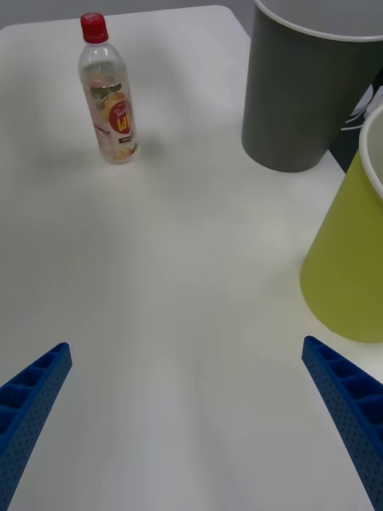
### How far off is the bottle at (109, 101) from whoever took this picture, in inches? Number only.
17.0

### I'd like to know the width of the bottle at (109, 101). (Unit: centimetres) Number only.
6.2

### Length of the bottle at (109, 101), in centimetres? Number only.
20.6

